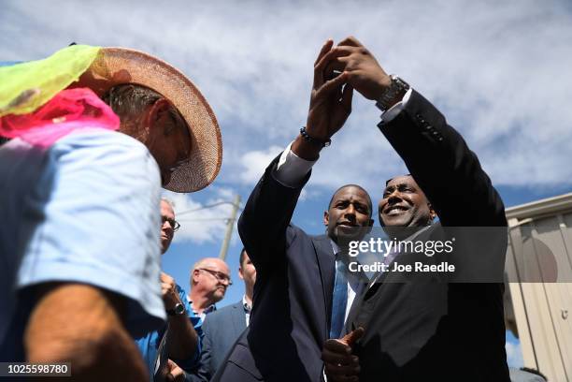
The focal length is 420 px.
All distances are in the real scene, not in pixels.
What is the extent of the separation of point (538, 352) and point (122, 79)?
5002mm

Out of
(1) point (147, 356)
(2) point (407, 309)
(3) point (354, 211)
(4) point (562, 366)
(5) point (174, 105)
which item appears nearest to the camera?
(5) point (174, 105)

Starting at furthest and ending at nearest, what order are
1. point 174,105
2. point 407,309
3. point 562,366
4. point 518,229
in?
point 518,229, point 562,366, point 407,309, point 174,105

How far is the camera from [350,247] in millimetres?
2535

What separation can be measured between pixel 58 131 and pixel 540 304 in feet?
17.2

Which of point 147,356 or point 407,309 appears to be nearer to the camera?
point 407,309

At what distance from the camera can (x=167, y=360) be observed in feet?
8.43

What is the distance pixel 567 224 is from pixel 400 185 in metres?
2.74

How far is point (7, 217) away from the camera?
29.4 inches

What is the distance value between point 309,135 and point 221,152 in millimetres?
393

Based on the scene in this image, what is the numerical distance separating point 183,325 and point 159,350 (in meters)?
0.18

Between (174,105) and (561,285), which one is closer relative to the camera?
(174,105)

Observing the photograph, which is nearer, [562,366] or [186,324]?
[186,324]

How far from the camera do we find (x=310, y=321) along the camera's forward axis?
6.22 feet

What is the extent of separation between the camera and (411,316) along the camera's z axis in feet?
5.62

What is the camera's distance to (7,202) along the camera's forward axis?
0.75 meters

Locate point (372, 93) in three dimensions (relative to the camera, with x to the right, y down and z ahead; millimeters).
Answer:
(324, -366, 1569)

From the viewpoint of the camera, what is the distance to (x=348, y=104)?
1.84 metres

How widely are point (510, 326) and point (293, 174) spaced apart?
4.46m

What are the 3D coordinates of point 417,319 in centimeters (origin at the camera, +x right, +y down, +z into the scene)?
(53, 52, 170)

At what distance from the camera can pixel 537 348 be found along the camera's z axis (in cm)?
455

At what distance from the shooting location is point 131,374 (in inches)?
26.8

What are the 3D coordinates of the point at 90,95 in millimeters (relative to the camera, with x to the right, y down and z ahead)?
(-476, -230, 1017)
